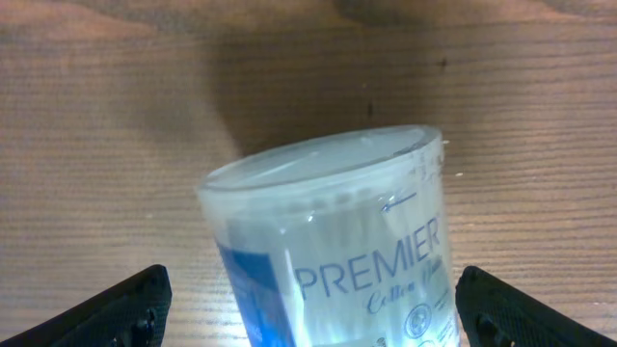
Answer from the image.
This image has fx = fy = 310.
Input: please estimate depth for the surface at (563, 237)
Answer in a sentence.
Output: The z-distance from the camera to the surface at (563, 237) is 15.6 centimetres.
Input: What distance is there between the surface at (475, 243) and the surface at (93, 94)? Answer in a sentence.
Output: The actual distance between the surface at (475, 243) and the surface at (93, 94) is close to 19.6 centimetres.
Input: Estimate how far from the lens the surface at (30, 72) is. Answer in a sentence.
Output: Looking through the camera, the surface at (30, 72) is about 13.9 centimetres away.
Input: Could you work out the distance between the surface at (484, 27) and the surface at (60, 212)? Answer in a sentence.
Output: The real-world distance between the surface at (484, 27) and the surface at (60, 212) is approximately 21.6 centimetres.
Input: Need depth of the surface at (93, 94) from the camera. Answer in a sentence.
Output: Relative to the camera, the surface at (93, 94) sits at a depth of 14.1 centimetres.
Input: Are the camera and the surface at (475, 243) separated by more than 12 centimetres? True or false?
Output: True.
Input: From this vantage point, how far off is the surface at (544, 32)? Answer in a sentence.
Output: The photo places the surface at (544, 32) at a depth of 13.7 centimetres.
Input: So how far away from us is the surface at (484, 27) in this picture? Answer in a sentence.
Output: From the lens, the surface at (484, 27) is about 13.7 centimetres away.
